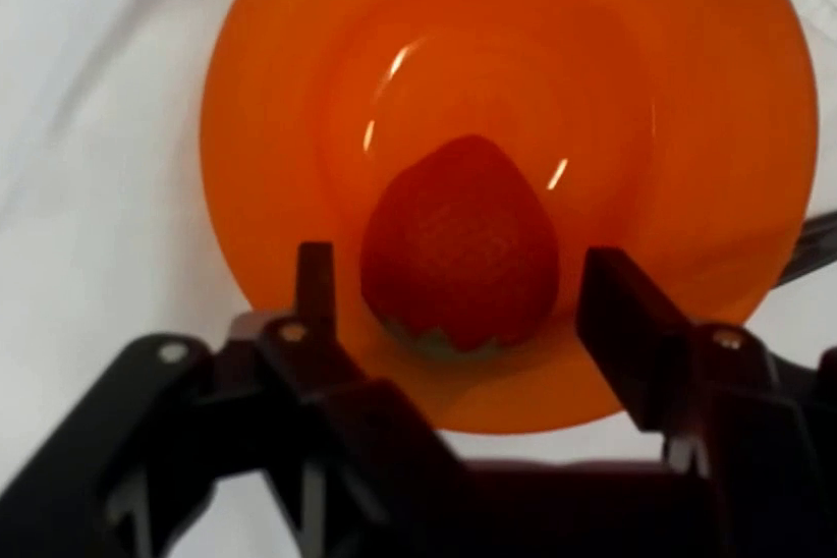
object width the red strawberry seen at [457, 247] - 4.5 centimetres.
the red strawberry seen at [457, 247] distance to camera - 16.2 centimetres.
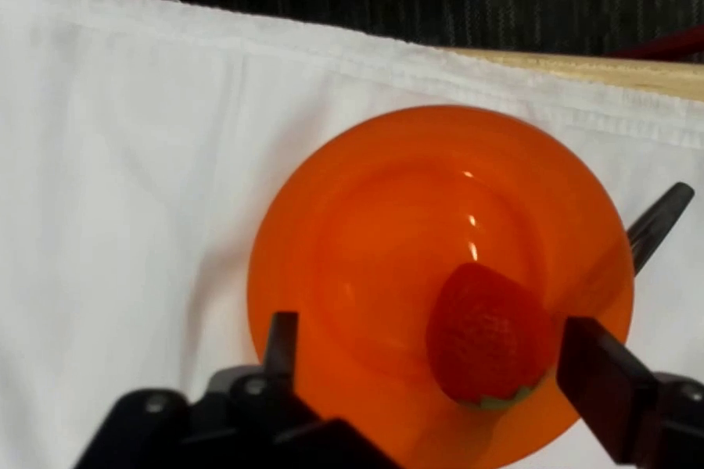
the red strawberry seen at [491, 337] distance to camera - 18.0 centimetres.
